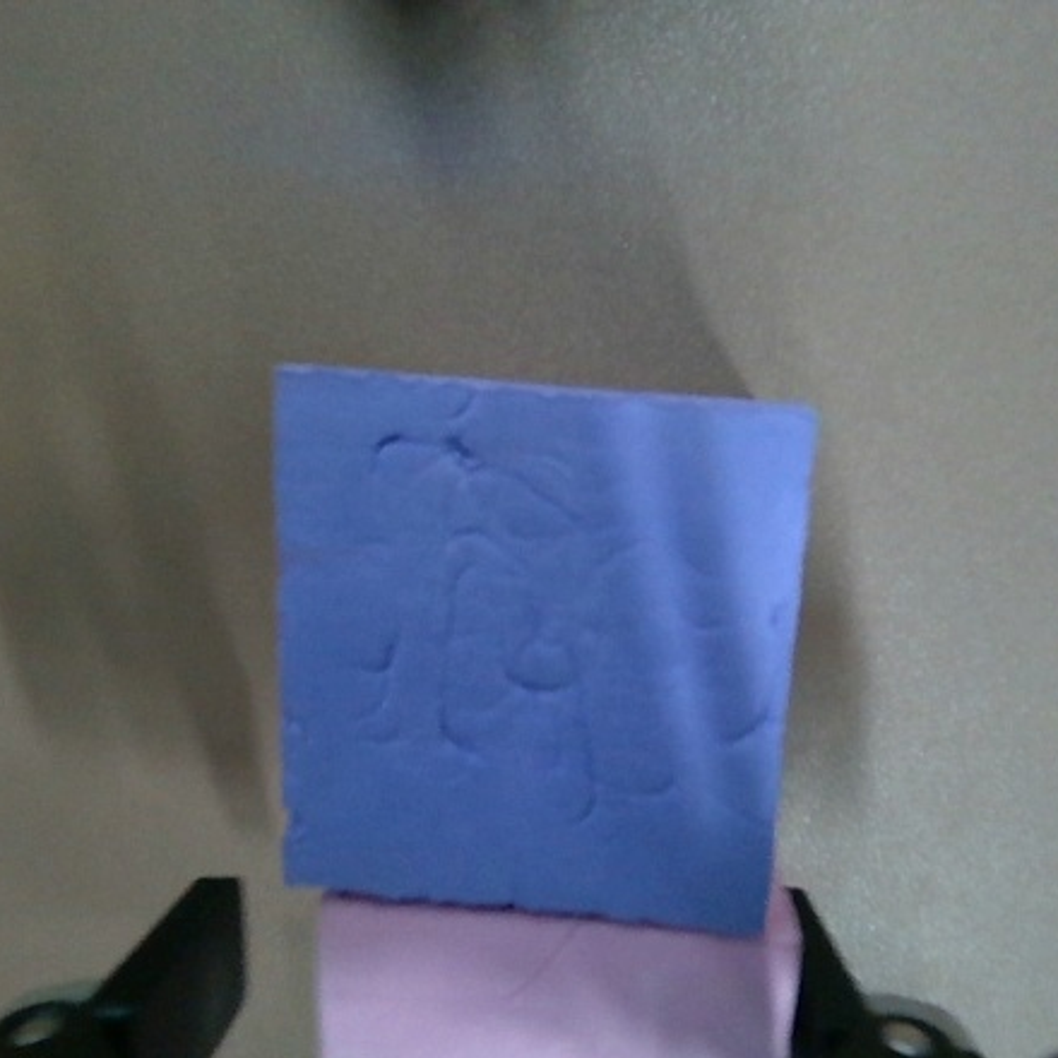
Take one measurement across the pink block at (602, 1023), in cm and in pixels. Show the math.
True size ≈ 5.8 cm
Opposite edges: (323, 1025), (790, 1022)
Apparent size = √((790 - 323)² + (1025 - 1022)²) = 467 px
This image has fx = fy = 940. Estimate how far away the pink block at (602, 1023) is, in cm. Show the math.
Distance = focal length · true size / apparent size = 940 · 5.8 / 467 = 11.7 cm
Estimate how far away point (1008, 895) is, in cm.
16.8
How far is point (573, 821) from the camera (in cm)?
10.7
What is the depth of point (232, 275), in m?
0.156
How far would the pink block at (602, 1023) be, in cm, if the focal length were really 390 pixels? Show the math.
Distance = focal length · true size / apparent size = 390 · 5.8 / 467 = 4.8 cm
